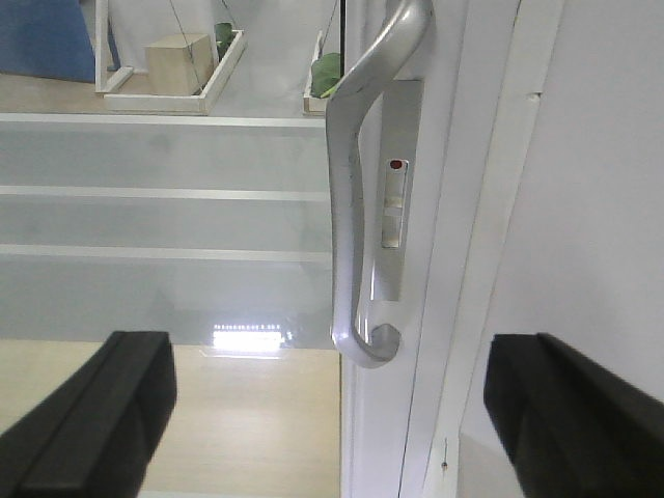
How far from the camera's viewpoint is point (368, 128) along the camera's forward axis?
0.371 m

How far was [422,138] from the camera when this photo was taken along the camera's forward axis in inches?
14.62

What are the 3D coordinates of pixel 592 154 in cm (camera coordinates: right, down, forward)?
(17.5, -5.2, 35.5)

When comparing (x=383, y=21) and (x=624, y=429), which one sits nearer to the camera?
(x=624, y=429)

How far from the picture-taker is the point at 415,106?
358 mm

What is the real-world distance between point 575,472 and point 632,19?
0.996 ft

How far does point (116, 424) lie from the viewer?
0.197 ft

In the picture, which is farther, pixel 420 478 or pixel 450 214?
pixel 420 478

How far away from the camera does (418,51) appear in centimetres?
33.4

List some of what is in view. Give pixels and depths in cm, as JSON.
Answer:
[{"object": "grey handle", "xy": [354, 209], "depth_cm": 34.8}]

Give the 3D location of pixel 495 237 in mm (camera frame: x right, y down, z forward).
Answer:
(130, 6, 419)

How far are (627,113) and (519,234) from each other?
0.119m

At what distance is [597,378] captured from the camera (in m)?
0.092

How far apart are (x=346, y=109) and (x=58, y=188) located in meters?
0.286

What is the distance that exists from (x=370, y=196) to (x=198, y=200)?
15.5cm

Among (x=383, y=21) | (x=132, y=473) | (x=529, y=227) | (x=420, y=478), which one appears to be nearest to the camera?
(x=132, y=473)

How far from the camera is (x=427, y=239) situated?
424mm

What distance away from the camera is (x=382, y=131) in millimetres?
371
